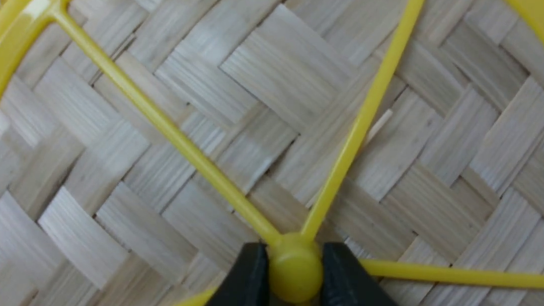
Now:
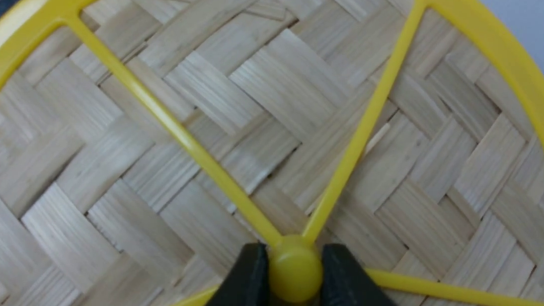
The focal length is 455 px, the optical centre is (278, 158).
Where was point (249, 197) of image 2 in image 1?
moved
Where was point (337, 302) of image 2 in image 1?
on the gripper
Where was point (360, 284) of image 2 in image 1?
on the gripper
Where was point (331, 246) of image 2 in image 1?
on the gripper
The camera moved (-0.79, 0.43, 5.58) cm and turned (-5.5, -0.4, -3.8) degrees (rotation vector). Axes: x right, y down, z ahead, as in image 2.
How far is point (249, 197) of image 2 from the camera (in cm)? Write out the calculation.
In image 1: it moved, so can't triangulate
Depth by eye ≈ 11.8 cm
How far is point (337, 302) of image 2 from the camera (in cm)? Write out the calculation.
In image 1: it moves with the camera, so can't triangulate
Depth by eye ≈ 9.3 cm
